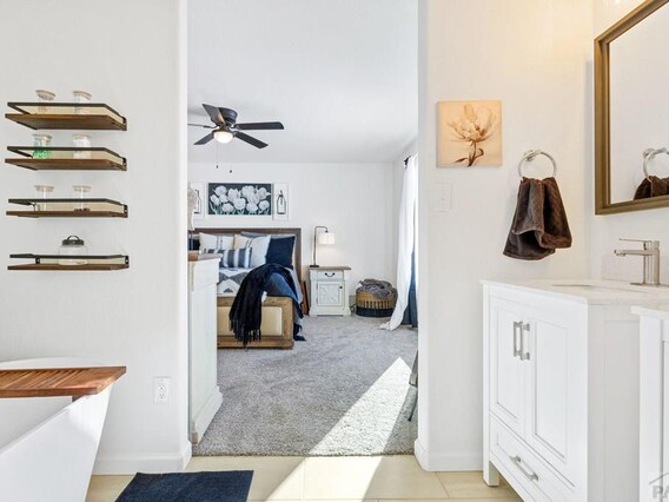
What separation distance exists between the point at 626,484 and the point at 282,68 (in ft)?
10.8

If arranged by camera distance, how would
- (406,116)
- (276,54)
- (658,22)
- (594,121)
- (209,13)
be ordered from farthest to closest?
(406,116), (276,54), (209,13), (594,121), (658,22)

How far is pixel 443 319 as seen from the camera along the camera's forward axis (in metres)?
1.98

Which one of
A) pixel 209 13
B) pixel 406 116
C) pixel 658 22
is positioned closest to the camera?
pixel 658 22

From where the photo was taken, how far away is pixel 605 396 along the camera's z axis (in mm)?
1227

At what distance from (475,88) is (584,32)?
0.57 meters

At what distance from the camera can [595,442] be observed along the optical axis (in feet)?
4.03

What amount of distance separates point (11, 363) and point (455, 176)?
212 centimetres

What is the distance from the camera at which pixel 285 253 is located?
635 cm

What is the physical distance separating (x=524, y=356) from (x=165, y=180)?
1687mm

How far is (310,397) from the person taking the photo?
9.39 feet

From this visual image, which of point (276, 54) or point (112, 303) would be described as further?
point (276, 54)

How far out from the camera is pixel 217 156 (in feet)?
20.6

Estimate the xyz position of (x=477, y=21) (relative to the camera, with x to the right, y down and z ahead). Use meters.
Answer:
(0.67, -1.08, 1.96)

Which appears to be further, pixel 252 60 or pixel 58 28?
pixel 252 60

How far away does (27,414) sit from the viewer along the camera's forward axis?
4.87 ft

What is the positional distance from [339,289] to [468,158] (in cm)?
461

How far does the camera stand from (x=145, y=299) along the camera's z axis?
1885 mm

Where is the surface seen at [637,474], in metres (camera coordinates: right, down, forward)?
(0.87, 0.64, 1.22)

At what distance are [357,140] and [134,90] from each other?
3924 millimetres

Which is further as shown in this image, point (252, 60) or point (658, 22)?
point (252, 60)

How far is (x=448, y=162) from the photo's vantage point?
6.44 ft

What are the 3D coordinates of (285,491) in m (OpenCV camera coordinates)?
(-0.21, 1.05, 1.78)
